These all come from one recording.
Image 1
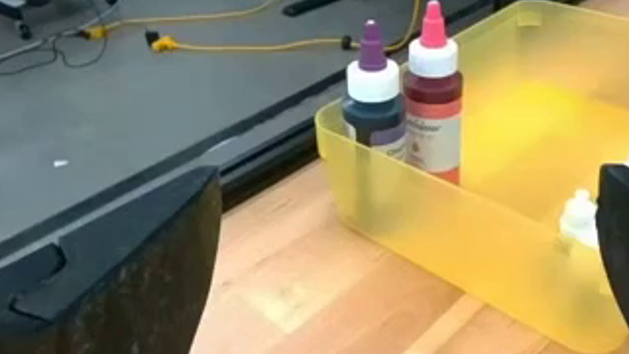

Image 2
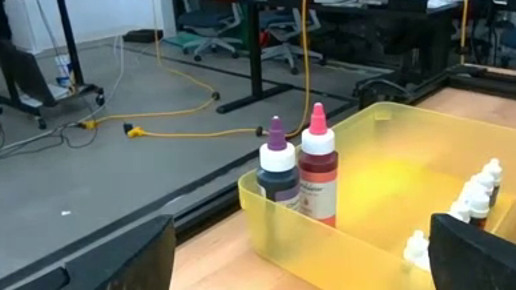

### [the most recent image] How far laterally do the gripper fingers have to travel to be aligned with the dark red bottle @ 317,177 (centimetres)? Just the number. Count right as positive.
3.3

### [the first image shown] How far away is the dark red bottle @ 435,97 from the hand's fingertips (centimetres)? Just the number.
25.2

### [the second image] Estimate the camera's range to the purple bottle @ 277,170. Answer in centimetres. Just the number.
33.5

